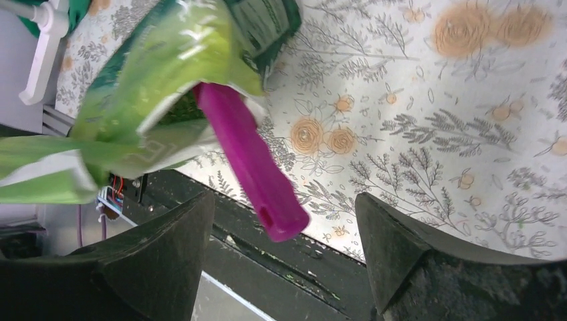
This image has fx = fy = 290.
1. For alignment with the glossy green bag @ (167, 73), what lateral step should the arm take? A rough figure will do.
Left by 3 inches.
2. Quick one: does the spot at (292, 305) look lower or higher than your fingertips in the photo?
Lower.
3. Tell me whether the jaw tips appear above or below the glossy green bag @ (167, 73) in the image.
Below.
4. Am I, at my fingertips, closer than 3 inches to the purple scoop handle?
Yes.
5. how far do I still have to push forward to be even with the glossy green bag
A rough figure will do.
3 inches.
